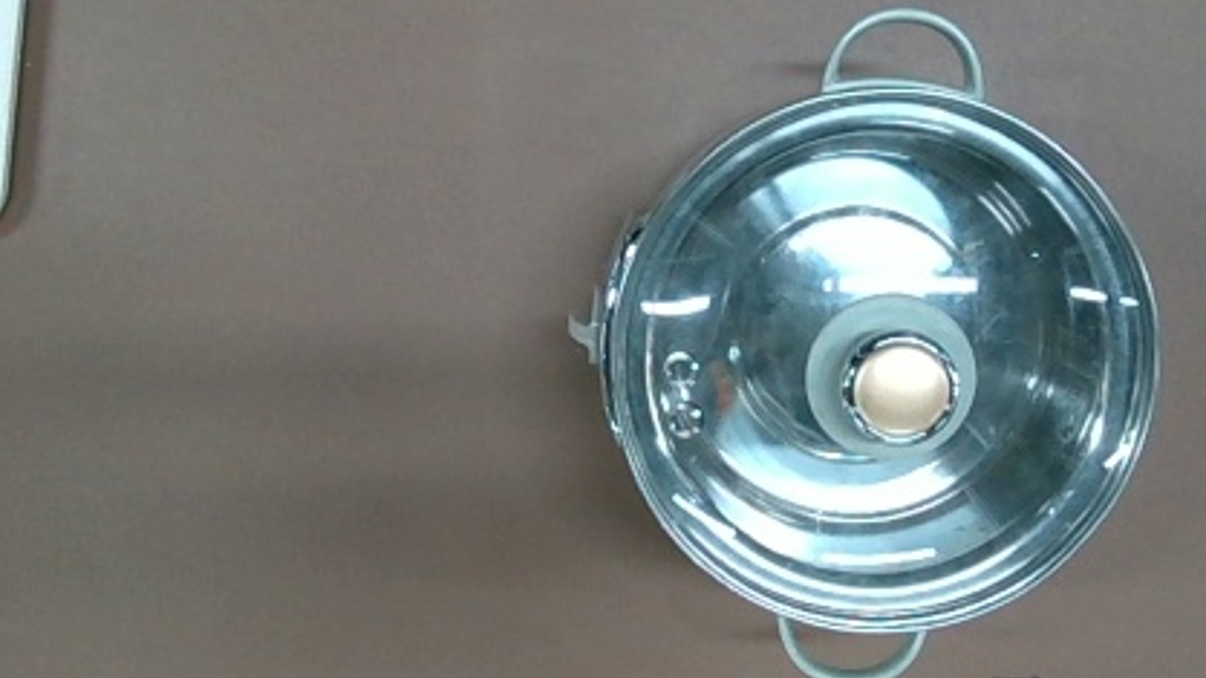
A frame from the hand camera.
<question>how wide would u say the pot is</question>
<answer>266 millimetres</answer>
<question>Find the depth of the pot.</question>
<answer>480 millimetres</answer>
